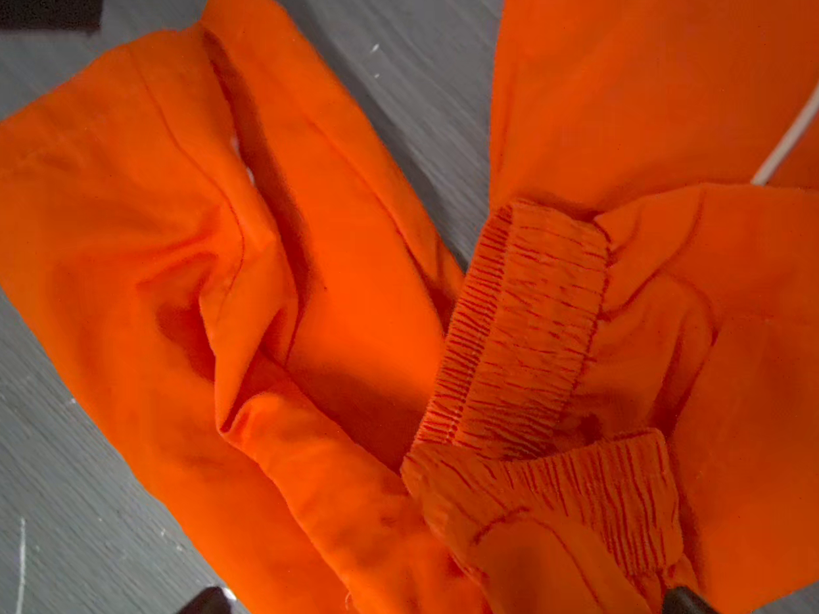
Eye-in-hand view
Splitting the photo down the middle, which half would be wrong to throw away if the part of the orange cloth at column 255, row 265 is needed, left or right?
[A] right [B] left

B

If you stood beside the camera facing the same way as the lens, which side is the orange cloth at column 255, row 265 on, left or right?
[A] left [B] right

A

